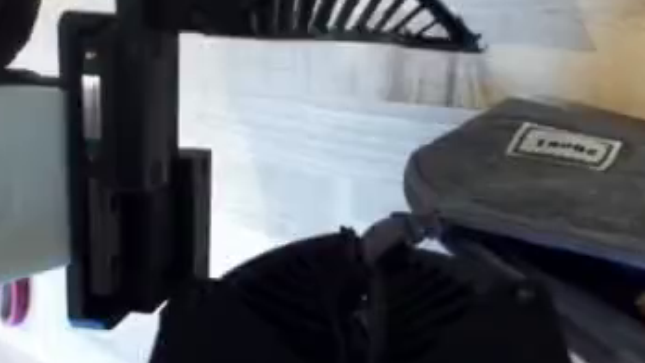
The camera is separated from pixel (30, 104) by 19.9 cm.
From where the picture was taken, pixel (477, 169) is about 23.7 cm away.
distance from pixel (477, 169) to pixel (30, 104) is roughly 14.5 cm
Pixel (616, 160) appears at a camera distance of 23.8 cm.
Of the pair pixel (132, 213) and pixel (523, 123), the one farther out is pixel (523, 123).
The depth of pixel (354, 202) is 38.4 cm.
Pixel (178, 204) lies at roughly 25.5 cm from the camera.
